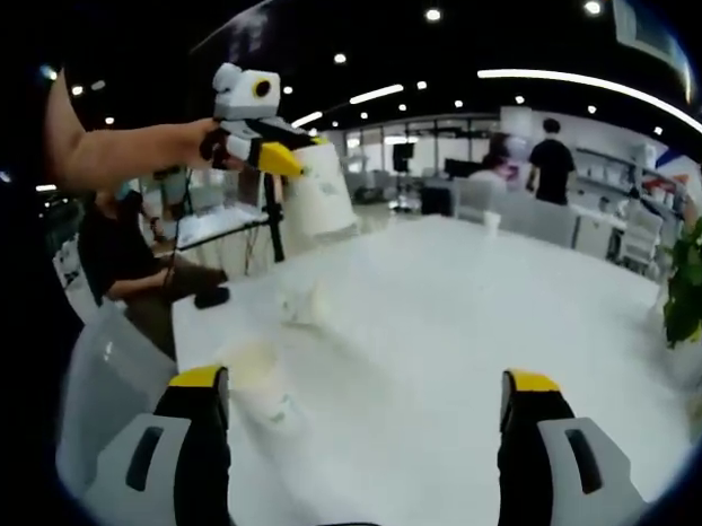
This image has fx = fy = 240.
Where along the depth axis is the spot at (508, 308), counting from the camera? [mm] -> 415 mm
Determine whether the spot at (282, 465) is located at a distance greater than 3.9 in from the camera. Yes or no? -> yes
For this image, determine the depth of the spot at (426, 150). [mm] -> 5366 mm
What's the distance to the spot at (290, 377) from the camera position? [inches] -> 12.2 in
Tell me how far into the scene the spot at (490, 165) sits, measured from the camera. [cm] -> 251.0 cm
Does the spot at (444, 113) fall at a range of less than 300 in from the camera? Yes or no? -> yes
